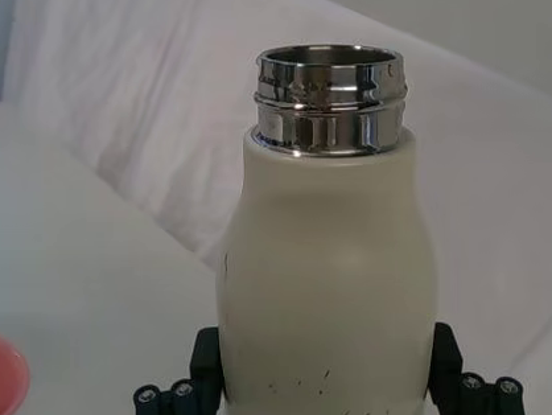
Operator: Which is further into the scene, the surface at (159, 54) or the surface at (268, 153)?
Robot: surface at (159, 54)
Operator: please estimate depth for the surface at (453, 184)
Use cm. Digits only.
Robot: 48.3
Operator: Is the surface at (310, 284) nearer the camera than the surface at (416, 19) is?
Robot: Yes.
